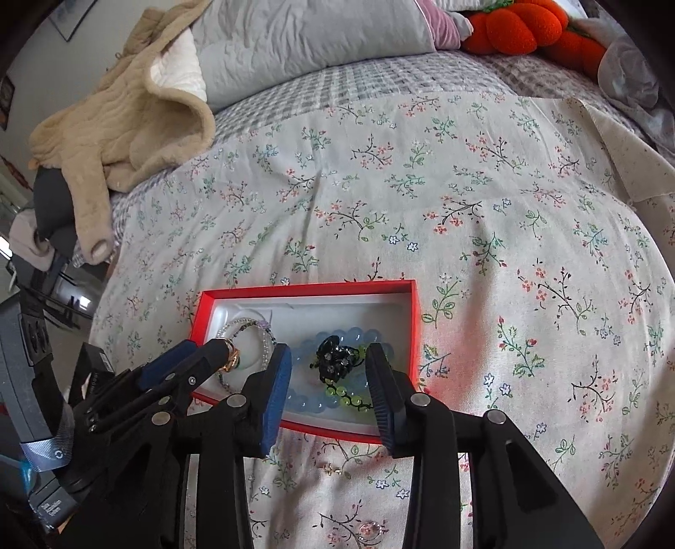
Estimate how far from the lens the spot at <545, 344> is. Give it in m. 0.142 metres.
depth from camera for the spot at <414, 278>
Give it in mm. 204 millimetres.
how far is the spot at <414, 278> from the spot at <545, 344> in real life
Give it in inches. 4.9 inches.
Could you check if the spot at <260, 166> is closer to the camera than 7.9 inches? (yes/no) No.
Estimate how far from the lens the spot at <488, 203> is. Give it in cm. 20.6 centimetres.
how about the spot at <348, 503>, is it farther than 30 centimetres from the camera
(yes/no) No.
